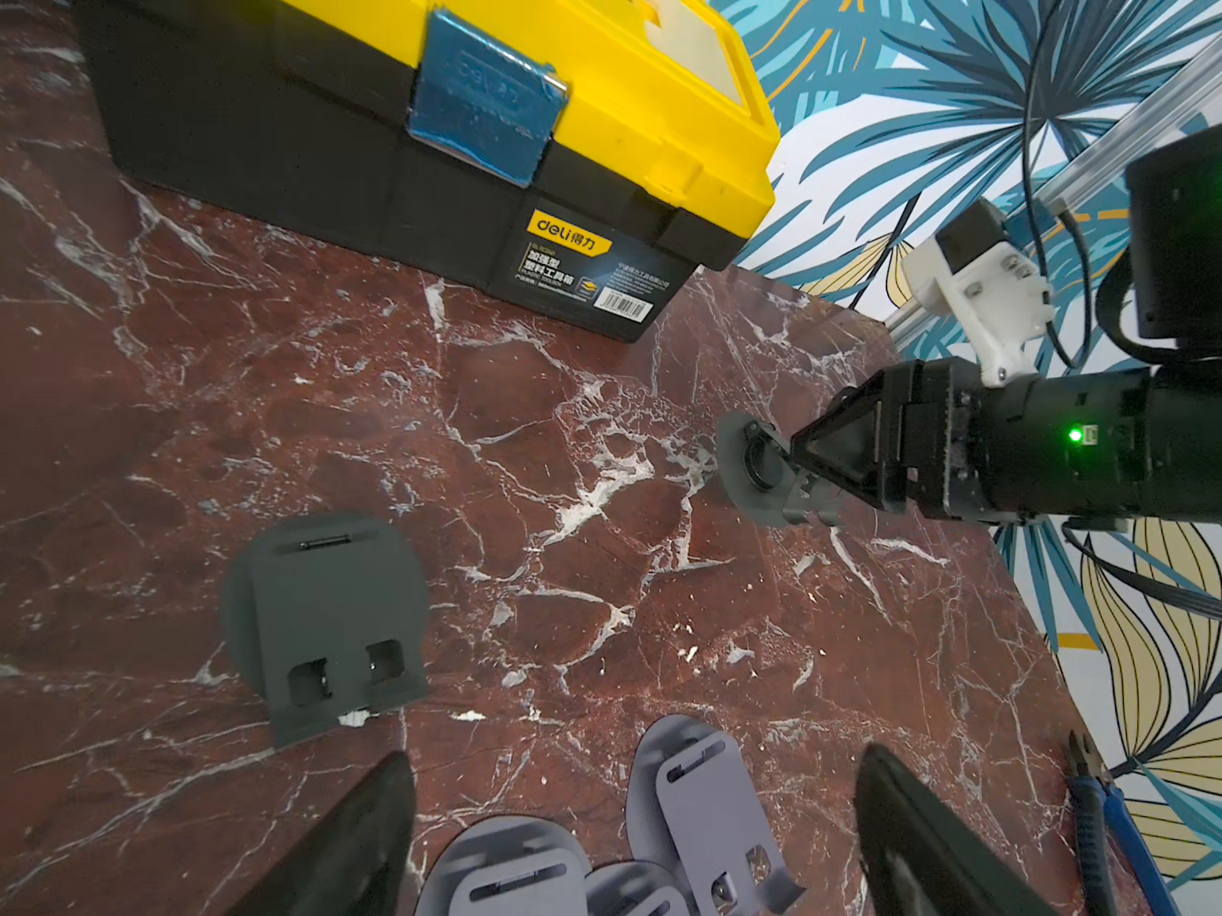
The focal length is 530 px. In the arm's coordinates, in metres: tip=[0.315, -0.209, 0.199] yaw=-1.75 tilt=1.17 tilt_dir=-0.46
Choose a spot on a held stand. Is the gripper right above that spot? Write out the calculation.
Held stand: pixel (755, 478)
Where the gripper would land: (396, 830)
Gap right in the picture ≈ 0.179 m
Gap up in the picture ≈ 0.196 m
Picture right, in the arm's axes = (cos(yaw), sin(yaw)) = (cos(-1.75), sin(-1.75)) = (-0.178, -0.984)
Picture up, in the arm's axes = (-sin(yaw), cos(yaw)) = (0.984, -0.178)
Move = gap right * picture right + gap up * picture up = 0.179 * (-0.178, -0.984) + 0.196 * (0.984, -0.178) = (0.161, -0.211) m
New position = tip + move = (0.315, -0.209) + (0.161, -0.211) = (0.476, -0.420) m
Distance to move = sqrt(0.161^2 + (-0.211)^2) = 0.265 m
Lined up (within 0.02 m)? 0.265 >= 0.02, so no
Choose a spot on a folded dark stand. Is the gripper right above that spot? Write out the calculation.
Folded dark stand: pixel (328, 613)
Where the gripper would land: (396, 830)
Gap right in the picture ≈ -0.050 m
Gap up in the picture ≈ 0.071 m
Picture right, in the arm's axes = (cos(yaw), sin(yaw)) = (cos(-1.75), sin(-1.75)) = (-0.178, -0.984)
Picture up, in the arm's axes = (-sin(yaw), cos(yaw)) = (0.984, -0.178)
Move = gap right * picture right + gap up * picture up = -0.050 * (-0.178, -0.984) + 0.071 * (0.984, -0.178) = (0.079, 0.037) m
New position = tip + move = (0.315, -0.209) + (0.079, 0.037) = (0.394, -0.172) m
Distance to move = sqrt(0.079^2 + 0.037^2) = 0.087 m
Lined up (within 0.02 m)? 0.087 >= 0.02, so no
